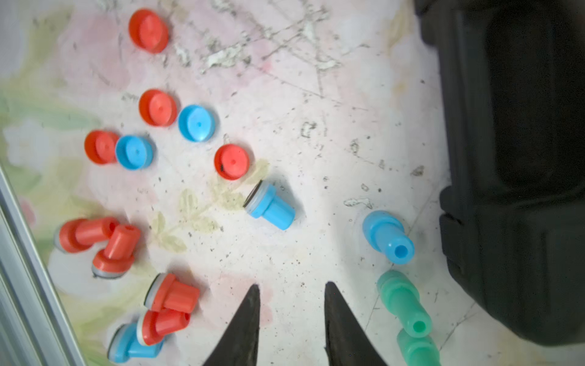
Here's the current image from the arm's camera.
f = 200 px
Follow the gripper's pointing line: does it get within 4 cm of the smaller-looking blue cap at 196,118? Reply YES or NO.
NO
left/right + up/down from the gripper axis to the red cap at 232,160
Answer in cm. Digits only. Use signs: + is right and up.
(-4.7, +2.7)
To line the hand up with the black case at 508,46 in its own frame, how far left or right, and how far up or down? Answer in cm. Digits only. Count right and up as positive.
(+12.5, +9.9)
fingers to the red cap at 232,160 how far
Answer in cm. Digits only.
10.4
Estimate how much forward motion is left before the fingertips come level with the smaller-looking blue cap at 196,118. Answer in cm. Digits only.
10.0
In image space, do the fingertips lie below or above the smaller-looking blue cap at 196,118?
below
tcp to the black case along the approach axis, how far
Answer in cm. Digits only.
7.5
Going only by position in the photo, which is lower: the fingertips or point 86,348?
point 86,348
